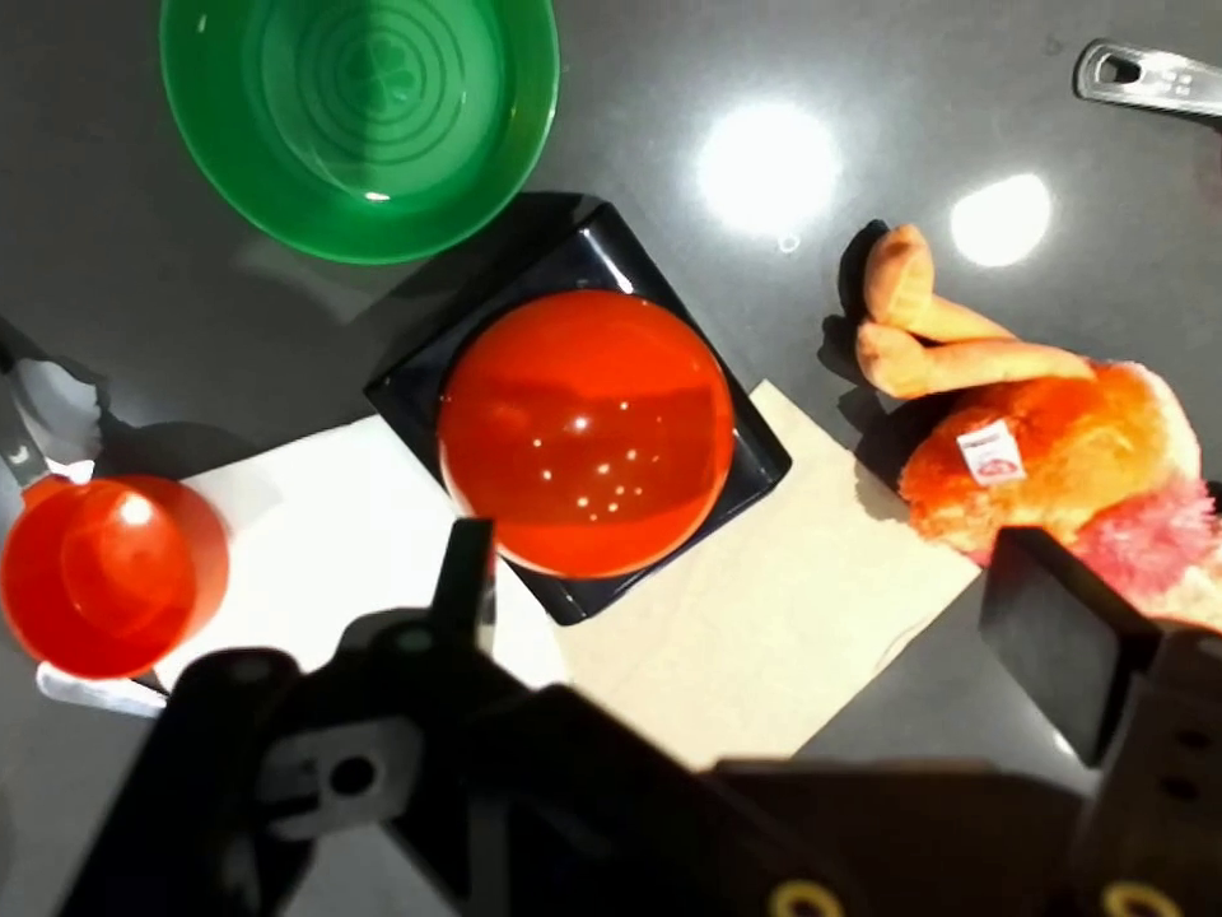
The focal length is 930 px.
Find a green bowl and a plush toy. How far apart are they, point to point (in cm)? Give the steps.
Green bowl: pixel (362, 122), depth ≈ 33.0 cm
Plush toy: pixel (1058, 440), depth ≈ 31.6 cm
Gap in the image plane ≈ 26.4 cm
Depth gap = 33.0 - 31.6 = 1.4 cm
Total distance = √(gap in the image plane² + depth gap²) = √(26.4² + 1.4²) = 26.4 cm
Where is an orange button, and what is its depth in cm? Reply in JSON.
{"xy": [586, 434], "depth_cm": 25.8}
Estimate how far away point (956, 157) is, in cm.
34.9
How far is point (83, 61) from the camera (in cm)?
32.3
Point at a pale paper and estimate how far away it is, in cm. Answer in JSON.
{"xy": [702, 651], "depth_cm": 40.8}
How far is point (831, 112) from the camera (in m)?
0.341
